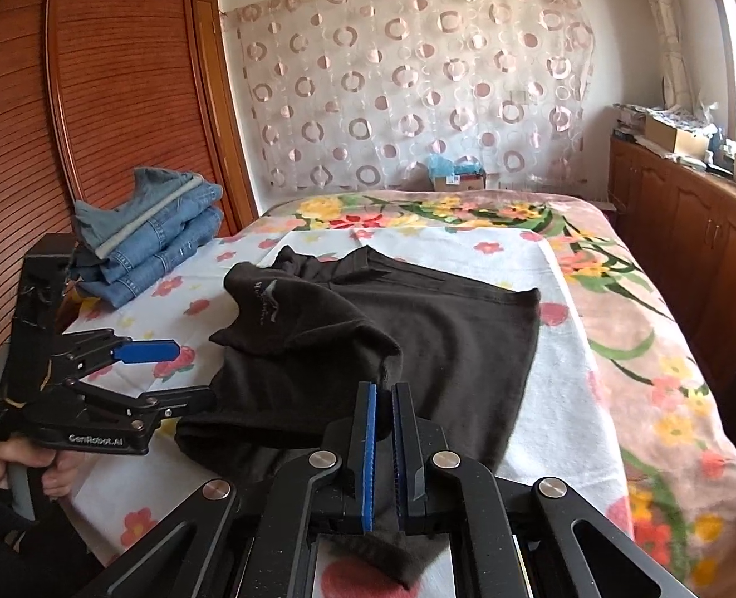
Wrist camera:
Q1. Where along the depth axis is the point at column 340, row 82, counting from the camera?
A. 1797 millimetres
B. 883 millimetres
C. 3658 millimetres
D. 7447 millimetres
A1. A.

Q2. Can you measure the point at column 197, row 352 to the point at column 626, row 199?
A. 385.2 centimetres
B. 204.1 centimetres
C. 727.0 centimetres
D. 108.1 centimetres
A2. B.

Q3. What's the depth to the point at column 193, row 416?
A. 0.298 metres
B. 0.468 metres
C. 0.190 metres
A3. C.

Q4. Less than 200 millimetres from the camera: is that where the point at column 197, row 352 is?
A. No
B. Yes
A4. A.

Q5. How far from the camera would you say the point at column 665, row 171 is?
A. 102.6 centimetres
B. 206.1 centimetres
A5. A.

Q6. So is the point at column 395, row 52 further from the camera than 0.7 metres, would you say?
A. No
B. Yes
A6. B.

